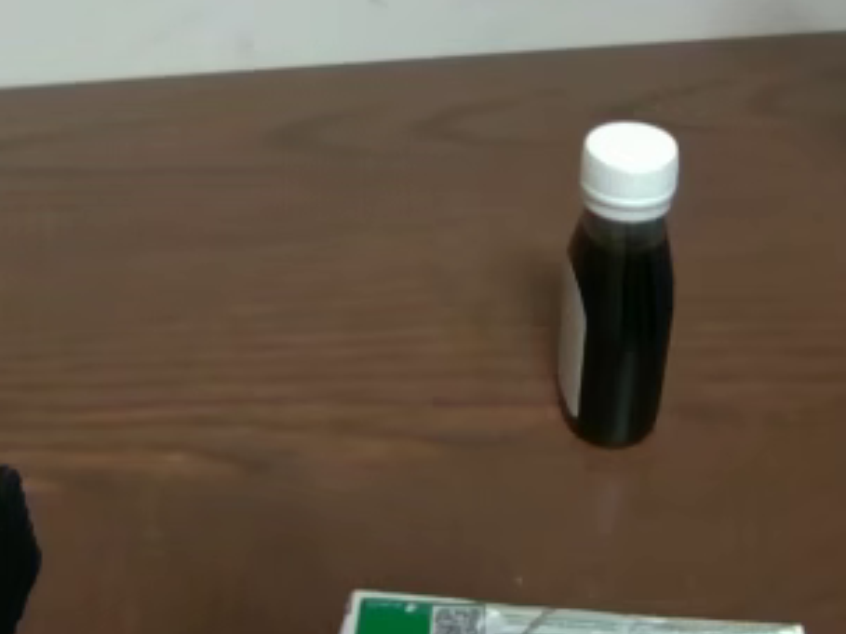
Ignore everything else; how wide is the bottle? Tell me briefly.
I'd put it at 0.034 m.
I'd like the distance from the camera to the bottle. Tell me briefly.
Its depth is about 0.290 m.
